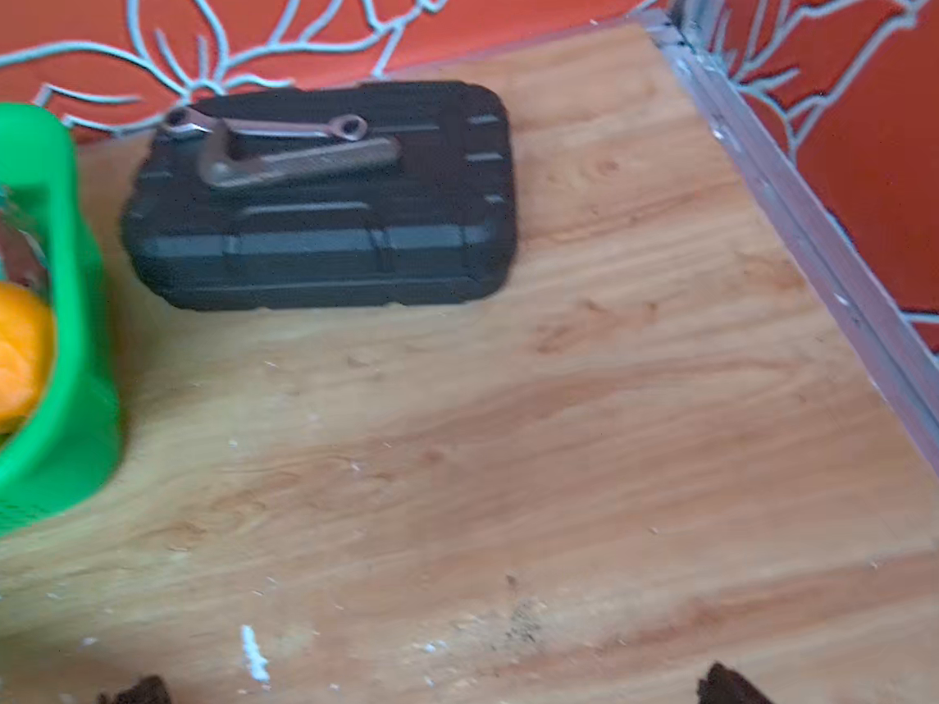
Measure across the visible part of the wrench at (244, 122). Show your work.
Real size ≈ 14.0 cm
Opposite edges: (163, 121), (367, 126)
Apparent size = sqrt((367 - 163)^2 + (126 - 121)^2) = 204 px
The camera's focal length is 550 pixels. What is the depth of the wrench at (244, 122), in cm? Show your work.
Depth = focal length * real size / apparent size = 550 * 14.0 / 204 = 37.7 cm
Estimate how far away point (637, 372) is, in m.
0.338
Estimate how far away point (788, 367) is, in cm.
33.1
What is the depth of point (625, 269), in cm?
37.3
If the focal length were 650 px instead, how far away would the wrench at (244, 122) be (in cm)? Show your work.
Depth = focal length * real size / apparent size = 650 * 14.0 / 204 = 44.6 cm
